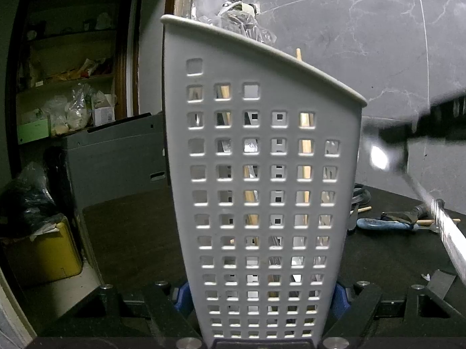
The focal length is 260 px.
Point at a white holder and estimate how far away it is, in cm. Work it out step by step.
Location: (260, 182)
Endpoints: (171, 180), (354, 179)
Apparent size = √((354 − 171)² + (180 − 179)²) = 183 px
Actual size ≈ 5.5 cm
Distance = focal length × actual size ÷ apparent size = 260 × 5.5 ÷ 183 = 7.8 cm
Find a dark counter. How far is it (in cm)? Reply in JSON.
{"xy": [394, 265], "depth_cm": 22.0}
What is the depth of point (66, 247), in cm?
110.1
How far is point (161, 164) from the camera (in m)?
1.06
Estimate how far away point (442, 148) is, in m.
0.34
